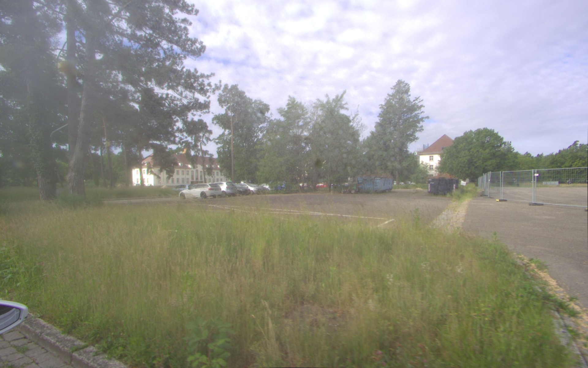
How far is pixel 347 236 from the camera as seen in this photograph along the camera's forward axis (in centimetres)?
488

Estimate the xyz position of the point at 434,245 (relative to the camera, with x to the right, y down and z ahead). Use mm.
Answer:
(2592, 995, 5552)

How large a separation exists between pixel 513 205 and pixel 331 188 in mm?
17416

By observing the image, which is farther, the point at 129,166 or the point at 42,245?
the point at 129,166

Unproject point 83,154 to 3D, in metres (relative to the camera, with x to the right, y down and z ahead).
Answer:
(-11.19, -1.79, 15.96)

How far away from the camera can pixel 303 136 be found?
3676cm

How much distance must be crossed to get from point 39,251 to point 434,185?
96.9 feet

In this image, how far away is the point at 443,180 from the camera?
1111 inches

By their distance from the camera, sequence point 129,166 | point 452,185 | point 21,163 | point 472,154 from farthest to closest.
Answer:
point 129,166 > point 472,154 > point 21,163 > point 452,185

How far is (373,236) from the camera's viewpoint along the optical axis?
4976 mm

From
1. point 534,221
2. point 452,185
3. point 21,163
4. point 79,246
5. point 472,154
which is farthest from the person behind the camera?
point 472,154

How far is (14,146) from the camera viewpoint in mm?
30822

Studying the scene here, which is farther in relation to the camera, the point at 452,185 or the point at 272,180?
the point at 272,180

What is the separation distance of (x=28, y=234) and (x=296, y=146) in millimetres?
29229

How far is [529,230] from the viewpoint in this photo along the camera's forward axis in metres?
9.07

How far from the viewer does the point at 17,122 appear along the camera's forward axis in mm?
30751

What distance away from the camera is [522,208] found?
637 inches

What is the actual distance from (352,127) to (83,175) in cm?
2398

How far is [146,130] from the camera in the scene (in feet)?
65.1

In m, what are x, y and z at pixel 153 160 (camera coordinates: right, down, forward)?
(-19.57, -3.92, 41.74)

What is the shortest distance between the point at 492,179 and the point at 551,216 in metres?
11.8

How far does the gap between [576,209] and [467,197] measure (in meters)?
10.2

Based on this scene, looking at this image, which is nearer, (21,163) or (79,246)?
(79,246)
